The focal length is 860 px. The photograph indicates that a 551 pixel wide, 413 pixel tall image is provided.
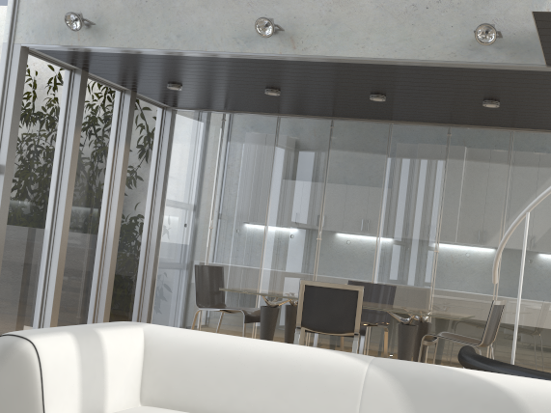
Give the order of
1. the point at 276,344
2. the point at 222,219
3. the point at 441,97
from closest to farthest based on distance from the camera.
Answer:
the point at 276,344 < the point at 441,97 < the point at 222,219

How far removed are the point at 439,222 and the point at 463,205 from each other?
32 cm

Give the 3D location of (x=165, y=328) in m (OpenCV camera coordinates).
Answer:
(-0.51, 0.57, 4.04)

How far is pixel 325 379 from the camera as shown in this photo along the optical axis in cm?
362

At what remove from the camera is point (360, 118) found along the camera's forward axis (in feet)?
30.8

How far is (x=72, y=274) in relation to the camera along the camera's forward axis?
29.5 ft

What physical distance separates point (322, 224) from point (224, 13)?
312cm

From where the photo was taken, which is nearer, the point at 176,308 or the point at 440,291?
the point at 440,291

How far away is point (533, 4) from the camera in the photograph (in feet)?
16.3

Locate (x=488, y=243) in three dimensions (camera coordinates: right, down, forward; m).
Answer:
(2.25, 0.39, 8.86)

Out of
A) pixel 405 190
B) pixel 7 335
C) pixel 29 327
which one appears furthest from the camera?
pixel 405 190

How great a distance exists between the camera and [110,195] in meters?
9.48

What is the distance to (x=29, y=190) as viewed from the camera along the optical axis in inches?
325

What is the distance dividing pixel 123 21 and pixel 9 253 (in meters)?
2.38

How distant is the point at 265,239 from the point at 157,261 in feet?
4.56

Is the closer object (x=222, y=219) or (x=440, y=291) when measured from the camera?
(x=440, y=291)

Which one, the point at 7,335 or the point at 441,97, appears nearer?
the point at 7,335

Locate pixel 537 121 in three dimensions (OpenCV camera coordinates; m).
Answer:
(2.57, -0.84, 8.26)

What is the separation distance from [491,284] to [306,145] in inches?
102

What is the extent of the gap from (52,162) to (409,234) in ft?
12.2

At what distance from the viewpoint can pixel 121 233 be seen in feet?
32.1

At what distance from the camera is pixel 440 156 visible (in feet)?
29.8

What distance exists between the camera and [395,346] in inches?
359
